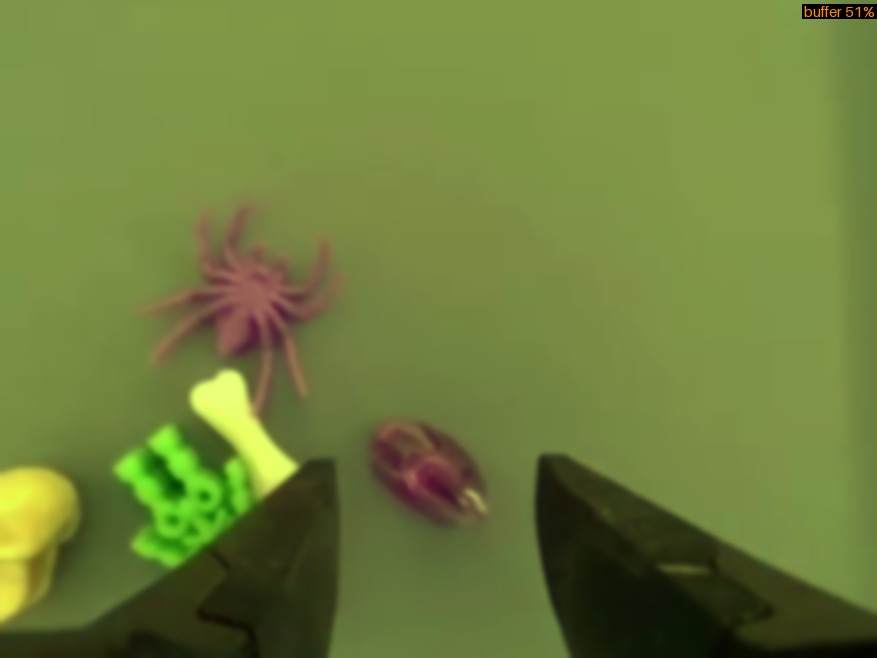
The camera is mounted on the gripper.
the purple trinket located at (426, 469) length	24 millimeters
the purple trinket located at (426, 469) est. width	15 millimeters
